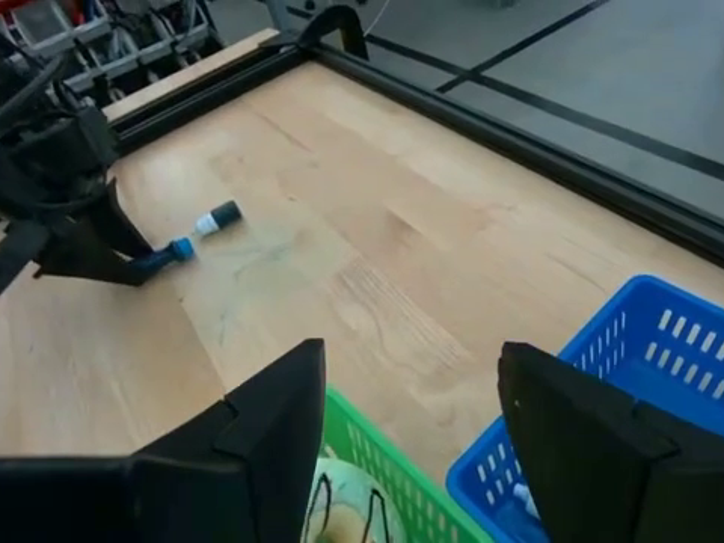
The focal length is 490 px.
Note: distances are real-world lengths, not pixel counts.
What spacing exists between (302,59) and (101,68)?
5.046 ft

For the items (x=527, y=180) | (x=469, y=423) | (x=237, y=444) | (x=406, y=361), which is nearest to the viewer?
(x=237, y=444)

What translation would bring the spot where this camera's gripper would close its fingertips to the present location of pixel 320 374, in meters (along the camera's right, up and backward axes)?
(-0.019, -0.001, 0.014)

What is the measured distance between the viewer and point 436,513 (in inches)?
8.21

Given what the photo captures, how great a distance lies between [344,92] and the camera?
23.19 inches

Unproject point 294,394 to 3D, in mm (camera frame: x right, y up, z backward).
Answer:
(-11, -20, -77)

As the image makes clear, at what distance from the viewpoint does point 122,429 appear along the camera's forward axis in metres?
0.33

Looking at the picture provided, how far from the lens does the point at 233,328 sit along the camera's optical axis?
37.2 cm

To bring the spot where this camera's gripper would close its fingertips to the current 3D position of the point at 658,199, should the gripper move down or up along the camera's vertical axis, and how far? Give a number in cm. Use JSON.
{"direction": "up", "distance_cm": 6.9}

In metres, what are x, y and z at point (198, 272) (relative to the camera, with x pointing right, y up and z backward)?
(-0.143, -0.001, -0.427)

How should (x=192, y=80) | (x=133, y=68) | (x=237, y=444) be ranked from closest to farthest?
(x=237, y=444)
(x=192, y=80)
(x=133, y=68)

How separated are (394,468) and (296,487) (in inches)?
6.03

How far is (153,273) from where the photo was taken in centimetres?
43.6

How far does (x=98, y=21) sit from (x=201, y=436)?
7.351ft

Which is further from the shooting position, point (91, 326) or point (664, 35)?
point (664, 35)

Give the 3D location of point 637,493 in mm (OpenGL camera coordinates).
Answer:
(34, -28, -60)

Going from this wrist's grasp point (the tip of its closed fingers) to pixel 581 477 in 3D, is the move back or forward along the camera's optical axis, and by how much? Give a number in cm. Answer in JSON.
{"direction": "back", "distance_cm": 3.6}

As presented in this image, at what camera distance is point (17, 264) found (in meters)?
0.32

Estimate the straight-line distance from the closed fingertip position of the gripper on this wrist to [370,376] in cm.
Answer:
21.2

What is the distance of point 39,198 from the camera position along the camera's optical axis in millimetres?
358

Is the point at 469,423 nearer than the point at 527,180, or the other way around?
the point at 469,423

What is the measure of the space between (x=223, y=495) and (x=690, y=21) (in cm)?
279.1

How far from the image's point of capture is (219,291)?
1.320 feet

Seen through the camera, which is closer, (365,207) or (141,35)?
(365,207)

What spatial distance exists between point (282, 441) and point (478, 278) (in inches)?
11.56

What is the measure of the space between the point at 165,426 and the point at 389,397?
0.15 metres

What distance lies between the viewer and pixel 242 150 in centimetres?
55.3
